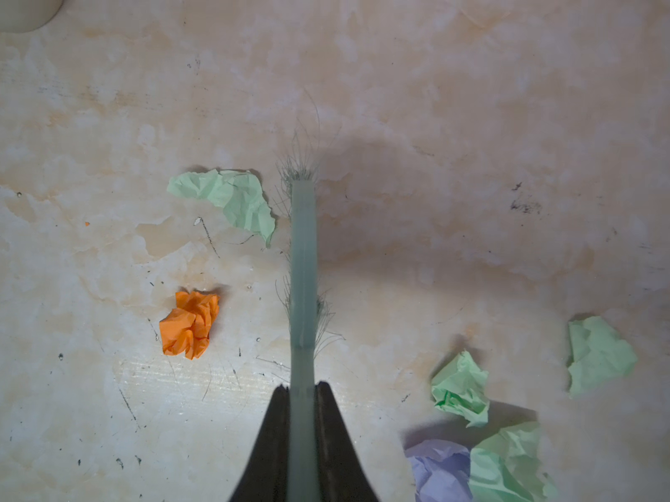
[request] What's the camera's distance to point (344, 309), in cm? Reply in plain English.
[reply] Its depth is about 23.1 cm.
[request] What's the range from the camera to the lilac wad near (439, 469), in cm? Reply in plain English.
[reply] Roughly 22.5 cm from the viewpoint.
[request] the depth at the orange scrap near (190, 323), in cm? Reply in plain English.
[reply] I'd estimate 19.7 cm.
[request] What's the distance between the green scrap near (228, 199) and the lilac wad near (439, 469), in cm? Reply in plain English.
[reply] About 24.7 cm.
[request] Estimate depth: the green scrap near (228, 199). Answer in cm. Reply in plain English.
[reply] The green scrap near (228, 199) sits about 21.1 cm away.
[request] The orange scrap near (190, 323) is how far from point (344, 309), in cm? Reply in plain English.
[reply] Approximately 11.7 cm.
[request] So is point (418, 239) further from the camera than 40 cm, would you say? True or false?
[reply] false
